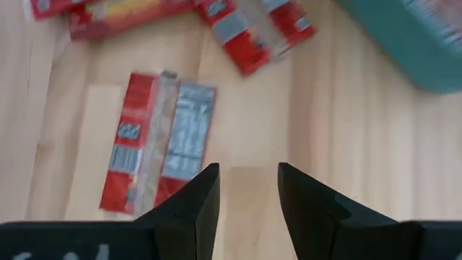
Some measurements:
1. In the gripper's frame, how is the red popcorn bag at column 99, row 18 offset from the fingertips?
left 0.161 m, up 0.083 m and forward 0.203 m
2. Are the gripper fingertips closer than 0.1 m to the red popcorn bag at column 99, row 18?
no
